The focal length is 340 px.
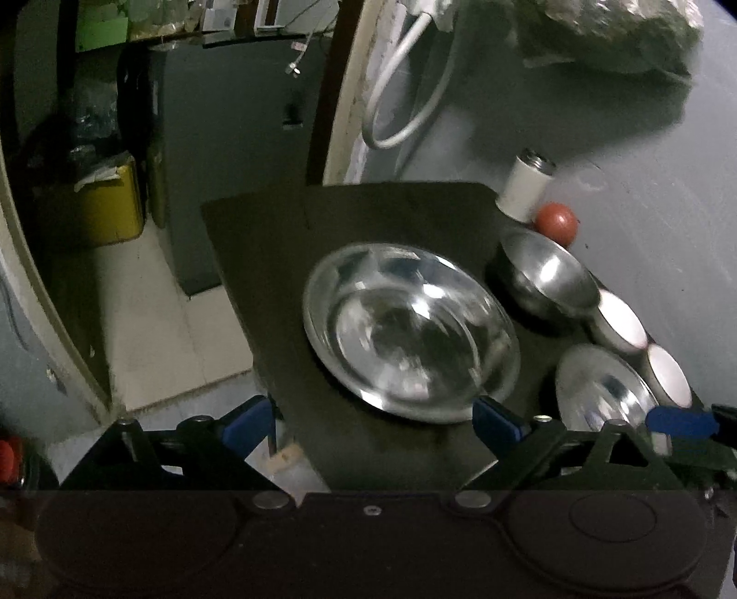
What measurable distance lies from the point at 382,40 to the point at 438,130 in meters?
0.23

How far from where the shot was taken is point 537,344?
314 mm

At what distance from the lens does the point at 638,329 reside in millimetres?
329

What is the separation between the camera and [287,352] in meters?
0.24

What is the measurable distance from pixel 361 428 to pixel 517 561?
17.9cm

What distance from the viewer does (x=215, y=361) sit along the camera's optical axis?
1.04 metres

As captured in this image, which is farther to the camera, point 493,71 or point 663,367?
point 493,71

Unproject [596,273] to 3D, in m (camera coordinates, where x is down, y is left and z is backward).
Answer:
(-0.066, -0.352, -0.463)

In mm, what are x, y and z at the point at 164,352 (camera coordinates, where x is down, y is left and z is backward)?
(123, 703, -1004)

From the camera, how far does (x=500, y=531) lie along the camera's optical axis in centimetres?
4.8

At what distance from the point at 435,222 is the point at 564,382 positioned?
0.25 m

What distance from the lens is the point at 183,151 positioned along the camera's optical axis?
2.530ft

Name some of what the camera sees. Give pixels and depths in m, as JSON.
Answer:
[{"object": "black table", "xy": [285, 221], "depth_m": 0.344}, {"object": "doorway", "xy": [138, 323], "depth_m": 1.040}, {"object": "steel bowl", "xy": [543, 277], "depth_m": 0.359}, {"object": "metal bowl", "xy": [603, 392], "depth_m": 0.280}, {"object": "yellow bin", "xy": [106, 203], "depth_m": 1.058}]

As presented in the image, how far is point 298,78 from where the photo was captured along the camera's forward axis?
0.79 metres

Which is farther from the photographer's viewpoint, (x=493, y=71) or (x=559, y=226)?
(x=493, y=71)

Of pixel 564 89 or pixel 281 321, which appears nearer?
pixel 281 321

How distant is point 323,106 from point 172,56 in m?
0.43

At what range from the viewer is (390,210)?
1.352ft
